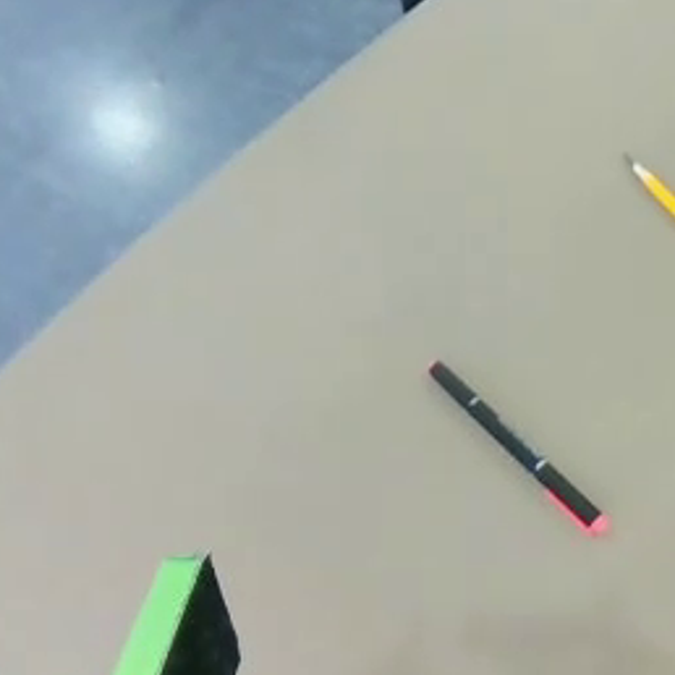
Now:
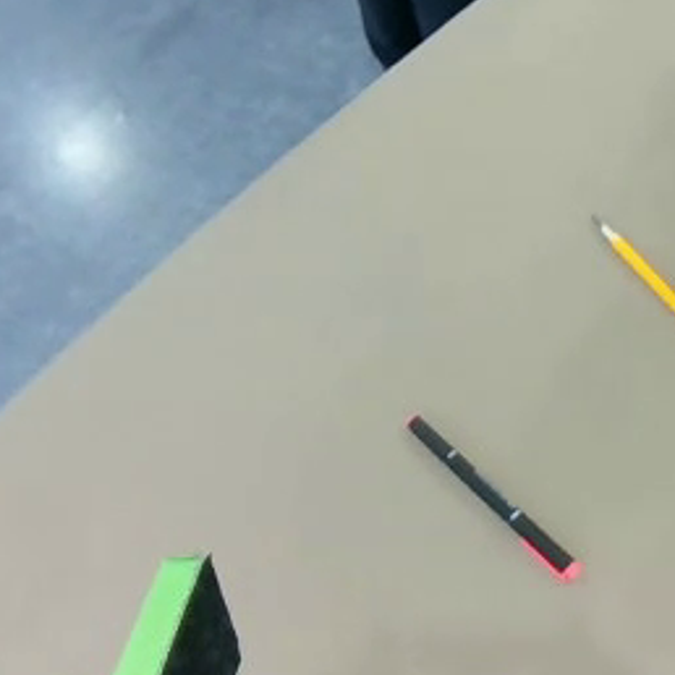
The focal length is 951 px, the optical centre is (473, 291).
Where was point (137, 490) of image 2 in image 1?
[149, 439]
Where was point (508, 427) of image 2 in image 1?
[534, 373]
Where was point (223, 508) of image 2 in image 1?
[237, 458]
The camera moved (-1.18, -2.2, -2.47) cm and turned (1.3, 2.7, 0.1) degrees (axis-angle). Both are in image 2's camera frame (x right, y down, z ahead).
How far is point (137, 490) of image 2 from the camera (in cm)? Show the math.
Match in image 1: (149, 439)
Lens distortion: too large to triangulate
Estimated depth ≈ 57.1 cm
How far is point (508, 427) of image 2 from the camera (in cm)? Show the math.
Match in image 1: (534, 373)
Lens distortion: small
Corrected for the turn = (534, 373) rotated by (-1.3, -2.7, -0.1) degrees = (489, 395)
Parallax in y = 395 - 427 = -32 px
Pixels from centre = 395 - 291 = 104 px
Depth = (focal length × move down - pixels from centre × move ahead) / parallax = (951 × (-2.2) - 104 × (-2.47)) / (-32) = (-2092.2 - (-256.88)) / (-32) = -1835.32 / (-32) = 57.4 cm
